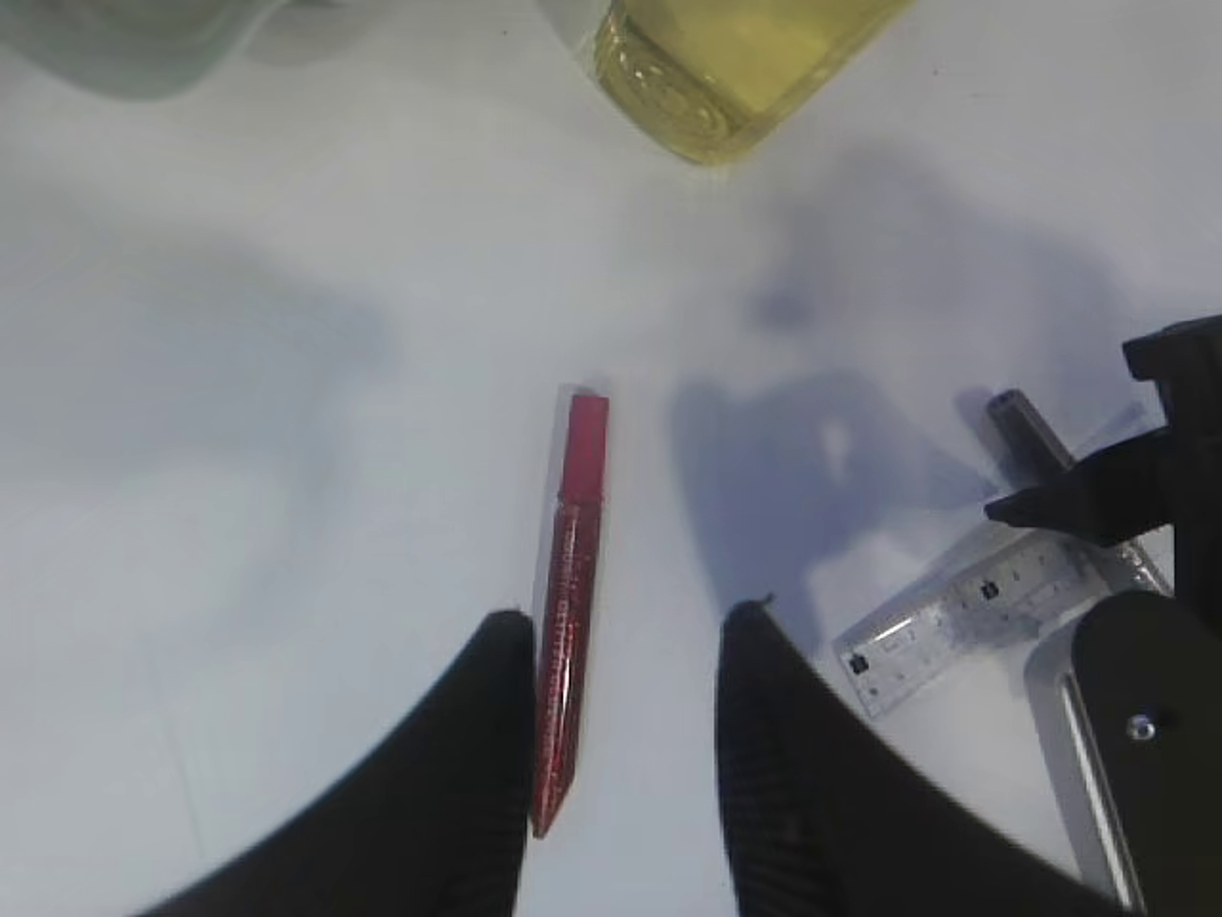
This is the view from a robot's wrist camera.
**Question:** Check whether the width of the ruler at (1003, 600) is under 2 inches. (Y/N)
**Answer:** Y.

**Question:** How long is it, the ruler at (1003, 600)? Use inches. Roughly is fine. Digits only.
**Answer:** 4

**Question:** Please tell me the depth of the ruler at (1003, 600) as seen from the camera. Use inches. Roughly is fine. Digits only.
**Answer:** 12

